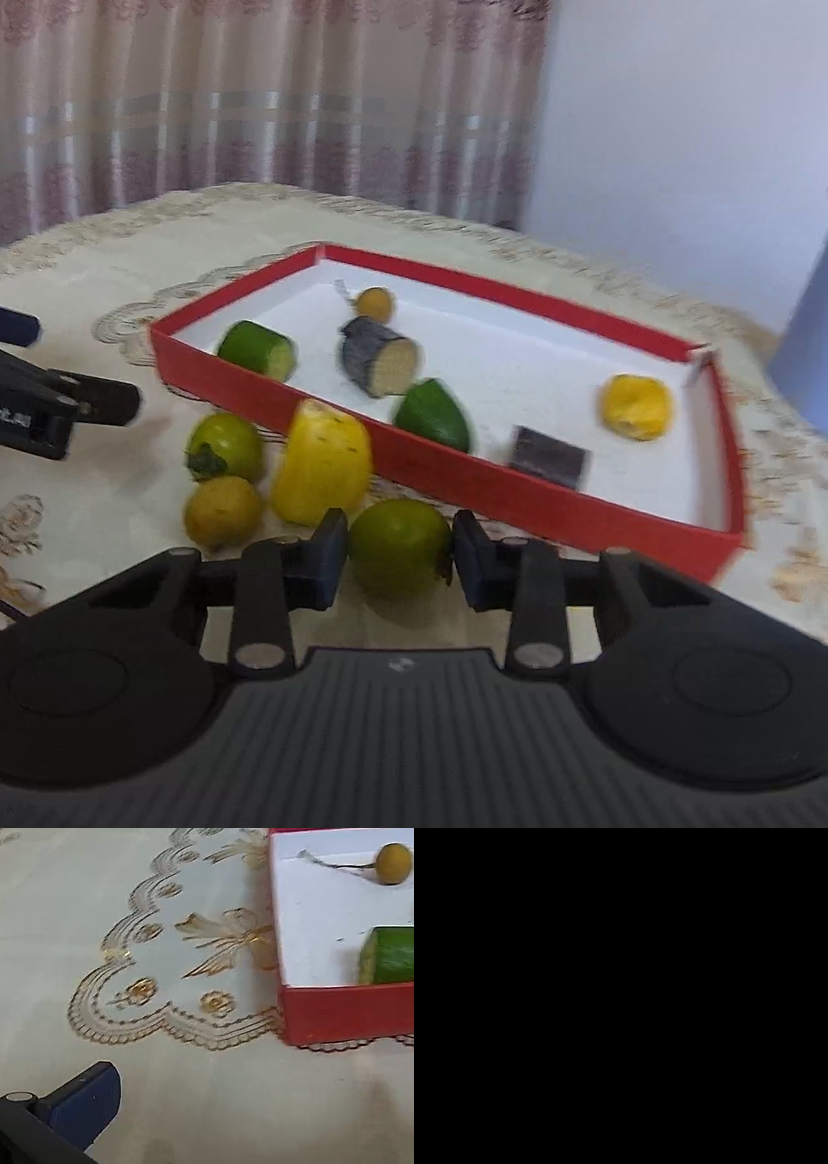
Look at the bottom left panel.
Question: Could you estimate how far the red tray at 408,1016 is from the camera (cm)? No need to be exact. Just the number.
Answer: 19

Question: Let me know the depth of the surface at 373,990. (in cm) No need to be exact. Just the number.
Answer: 18

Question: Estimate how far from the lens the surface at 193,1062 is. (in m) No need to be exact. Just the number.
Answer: 0.21

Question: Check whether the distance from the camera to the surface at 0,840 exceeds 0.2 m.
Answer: yes

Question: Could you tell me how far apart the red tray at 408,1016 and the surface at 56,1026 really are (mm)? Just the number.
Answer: 173

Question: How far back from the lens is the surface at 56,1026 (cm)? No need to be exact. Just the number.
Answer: 25

